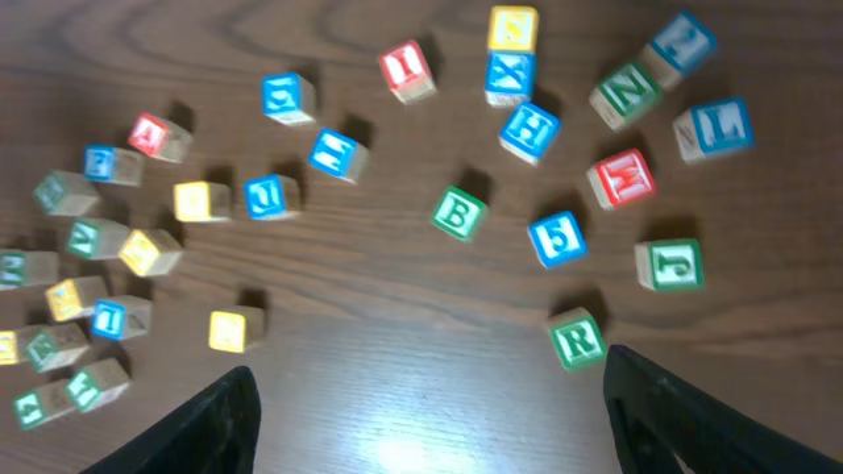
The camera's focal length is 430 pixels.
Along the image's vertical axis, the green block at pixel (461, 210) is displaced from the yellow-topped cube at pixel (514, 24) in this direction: down.
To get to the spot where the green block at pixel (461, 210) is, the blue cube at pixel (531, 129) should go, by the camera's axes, 47 mm left, 55 mm down and 11 mm forward.
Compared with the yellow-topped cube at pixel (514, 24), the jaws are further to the left in the image.
